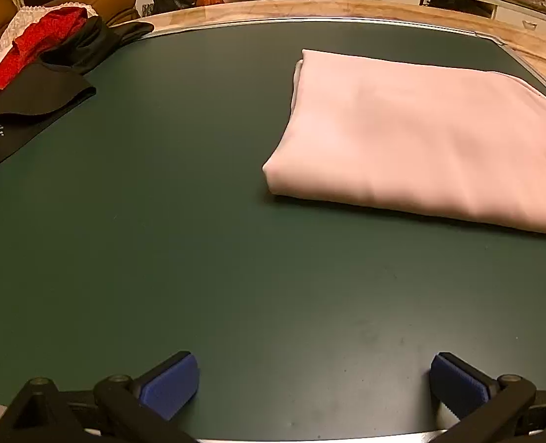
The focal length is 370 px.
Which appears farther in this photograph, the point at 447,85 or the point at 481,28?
the point at 481,28

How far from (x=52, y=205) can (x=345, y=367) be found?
237mm

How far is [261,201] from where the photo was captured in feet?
0.74

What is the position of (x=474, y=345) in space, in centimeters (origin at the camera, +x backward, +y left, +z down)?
(-14.5, -9.1, 5.5)

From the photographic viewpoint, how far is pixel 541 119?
0.754 ft

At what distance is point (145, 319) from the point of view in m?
0.17

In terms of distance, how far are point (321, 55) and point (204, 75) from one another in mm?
127

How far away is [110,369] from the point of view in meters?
0.15

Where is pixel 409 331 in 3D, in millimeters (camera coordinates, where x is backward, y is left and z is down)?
(-155, -61, 49)

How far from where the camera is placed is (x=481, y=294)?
16.4 centimetres

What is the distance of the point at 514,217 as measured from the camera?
0.19 metres

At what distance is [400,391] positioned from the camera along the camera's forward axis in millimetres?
136

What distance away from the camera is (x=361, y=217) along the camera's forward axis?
209 mm

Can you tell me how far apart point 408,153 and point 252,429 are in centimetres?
18.4

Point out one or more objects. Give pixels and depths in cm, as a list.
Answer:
- green mat [163,247]: 20.6 cm
- pale pink garment [439,139]: 23.3 cm

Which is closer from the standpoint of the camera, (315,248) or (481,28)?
(315,248)

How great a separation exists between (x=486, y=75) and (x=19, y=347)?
415mm

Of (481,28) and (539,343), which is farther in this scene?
(481,28)
